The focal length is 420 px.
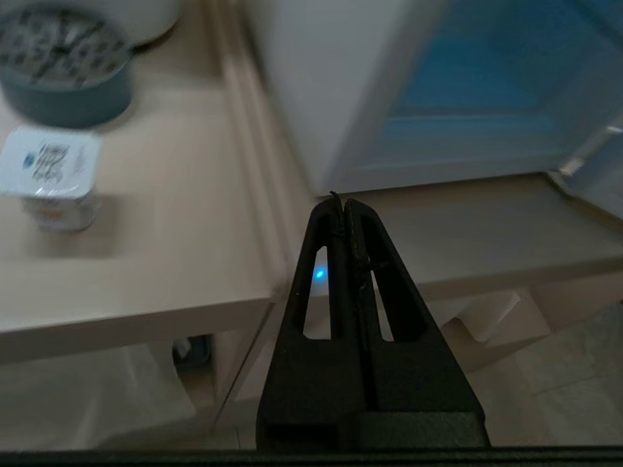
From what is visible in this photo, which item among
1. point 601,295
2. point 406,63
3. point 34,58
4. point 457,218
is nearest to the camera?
point 406,63

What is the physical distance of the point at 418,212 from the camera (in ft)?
1.54

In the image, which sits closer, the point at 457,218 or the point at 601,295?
the point at 457,218

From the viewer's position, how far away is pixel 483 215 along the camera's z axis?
19.57 inches

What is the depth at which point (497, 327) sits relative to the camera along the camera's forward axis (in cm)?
105.3

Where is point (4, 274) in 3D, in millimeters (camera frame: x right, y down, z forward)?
(-230, 30, 316)

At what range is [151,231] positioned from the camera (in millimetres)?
367

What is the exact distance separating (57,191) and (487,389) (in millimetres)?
1460

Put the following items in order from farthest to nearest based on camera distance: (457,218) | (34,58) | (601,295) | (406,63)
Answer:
(601,295) → (457,218) → (34,58) → (406,63)

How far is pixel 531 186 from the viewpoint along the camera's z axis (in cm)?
55.2

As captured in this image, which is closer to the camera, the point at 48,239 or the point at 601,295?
the point at 48,239

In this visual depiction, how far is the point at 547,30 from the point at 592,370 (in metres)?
1.50

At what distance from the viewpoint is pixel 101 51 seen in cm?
41.0

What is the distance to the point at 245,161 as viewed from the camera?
0.41 m

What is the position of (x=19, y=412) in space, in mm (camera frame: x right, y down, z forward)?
(-454, 278, 652)

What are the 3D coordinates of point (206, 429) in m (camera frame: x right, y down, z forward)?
(-0.246, 0.461, 0.993)

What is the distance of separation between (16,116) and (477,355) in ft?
3.44

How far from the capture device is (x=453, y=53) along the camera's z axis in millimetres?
572

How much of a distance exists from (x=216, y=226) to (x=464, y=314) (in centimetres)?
75.2

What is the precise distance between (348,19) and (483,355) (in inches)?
38.54

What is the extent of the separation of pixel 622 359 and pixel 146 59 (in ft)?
6.40

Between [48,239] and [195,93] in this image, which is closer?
[48,239]

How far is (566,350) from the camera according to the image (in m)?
1.59
